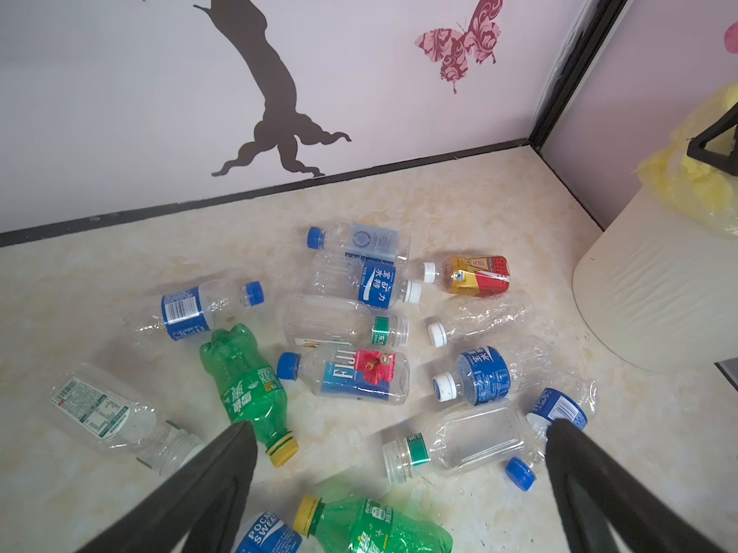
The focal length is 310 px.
fingertips to the red-gold labelled bottle at (477, 273), forward component along the gripper's axis only? No need to be exact.
Roughly 35 centimeters

By how much, and which way, is the red-gold labelled bottle at (477, 273) off to the side of the gripper? No need to be exact.
Right: 13 centimeters

